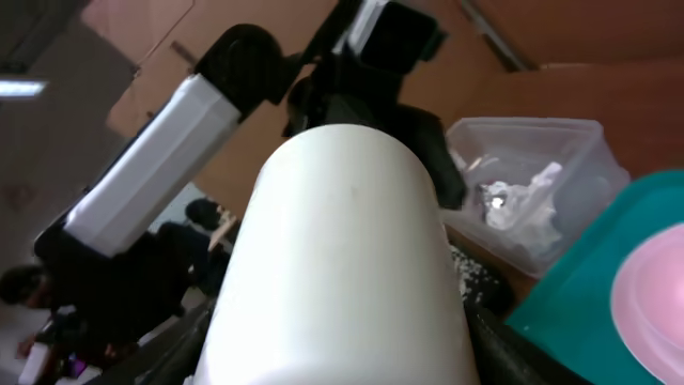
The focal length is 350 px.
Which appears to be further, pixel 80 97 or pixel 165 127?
pixel 80 97

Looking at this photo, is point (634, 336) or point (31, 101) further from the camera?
point (31, 101)

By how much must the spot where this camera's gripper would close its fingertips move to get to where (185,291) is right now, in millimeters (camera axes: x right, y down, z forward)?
(-158, 69, 261)

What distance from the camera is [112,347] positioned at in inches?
12.80

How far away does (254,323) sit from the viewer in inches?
2.60

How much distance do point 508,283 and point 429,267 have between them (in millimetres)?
464

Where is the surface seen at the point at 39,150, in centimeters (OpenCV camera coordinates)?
(-247.1, -33.6, 283.0)

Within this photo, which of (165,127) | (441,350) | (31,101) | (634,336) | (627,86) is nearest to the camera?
(441,350)

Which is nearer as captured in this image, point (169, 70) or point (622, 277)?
point (622, 277)

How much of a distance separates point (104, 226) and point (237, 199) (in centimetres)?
55.9

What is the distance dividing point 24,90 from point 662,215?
3785 millimetres

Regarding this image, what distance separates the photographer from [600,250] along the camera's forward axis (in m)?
0.42

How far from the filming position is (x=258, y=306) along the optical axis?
2.70 inches

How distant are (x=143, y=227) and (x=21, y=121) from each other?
3.46 m

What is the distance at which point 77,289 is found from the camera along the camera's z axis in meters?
0.31

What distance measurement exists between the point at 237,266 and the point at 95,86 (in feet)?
11.44

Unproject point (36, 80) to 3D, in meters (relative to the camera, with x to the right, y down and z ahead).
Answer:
(-2.398, -0.876, 2.729)

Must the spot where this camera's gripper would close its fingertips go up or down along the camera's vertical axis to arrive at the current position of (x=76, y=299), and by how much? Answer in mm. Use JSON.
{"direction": "down", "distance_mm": 63}

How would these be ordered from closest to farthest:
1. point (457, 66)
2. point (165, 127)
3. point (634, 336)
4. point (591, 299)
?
point (165, 127) < point (634, 336) < point (591, 299) < point (457, 66)

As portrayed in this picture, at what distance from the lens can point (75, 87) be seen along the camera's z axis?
2792mm

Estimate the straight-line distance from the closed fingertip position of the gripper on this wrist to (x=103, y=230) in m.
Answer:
0.29

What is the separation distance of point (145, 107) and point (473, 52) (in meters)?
0.81

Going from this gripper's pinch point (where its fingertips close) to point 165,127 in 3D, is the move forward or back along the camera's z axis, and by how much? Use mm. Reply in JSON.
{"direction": "forward", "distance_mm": 193}

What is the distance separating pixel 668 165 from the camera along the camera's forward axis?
42.4cm

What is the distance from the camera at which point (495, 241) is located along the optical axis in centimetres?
48.3

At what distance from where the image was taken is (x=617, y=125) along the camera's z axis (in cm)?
52.4

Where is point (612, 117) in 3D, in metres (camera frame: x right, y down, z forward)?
(0.431, -0.116, 0.540)
